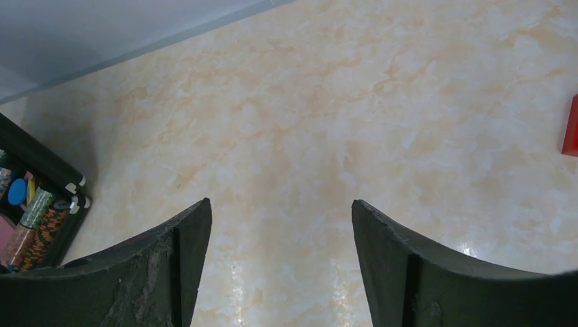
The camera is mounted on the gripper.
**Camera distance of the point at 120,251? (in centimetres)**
It's 8.4 cm away.

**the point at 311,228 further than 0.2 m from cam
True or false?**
true

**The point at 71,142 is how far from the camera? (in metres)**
0.566 m from the camera.

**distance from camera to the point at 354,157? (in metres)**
0.371 m or so.

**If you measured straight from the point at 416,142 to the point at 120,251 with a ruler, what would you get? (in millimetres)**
Approximately 337 mm.

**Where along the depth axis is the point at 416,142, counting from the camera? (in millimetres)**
It's 351 mm away.

